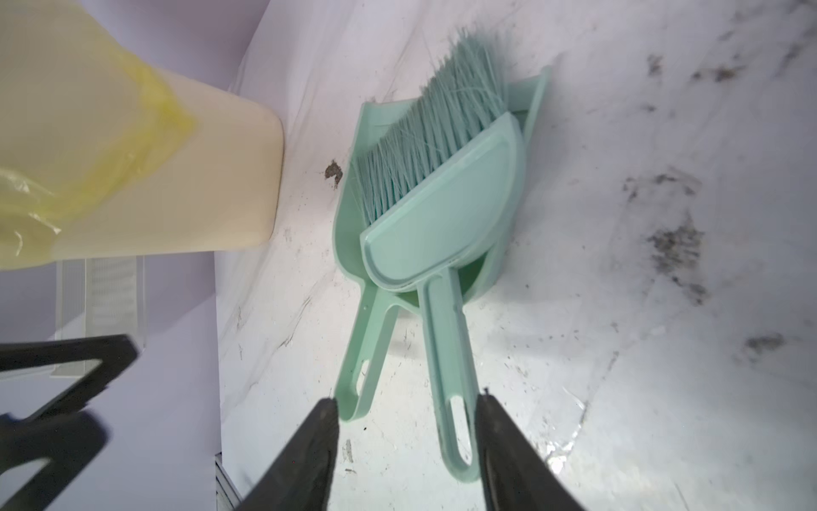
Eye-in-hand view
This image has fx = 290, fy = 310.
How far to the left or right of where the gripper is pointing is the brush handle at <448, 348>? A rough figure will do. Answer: 2 centimetres to the right.
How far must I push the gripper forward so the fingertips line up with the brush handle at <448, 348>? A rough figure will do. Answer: 3 centimetres.
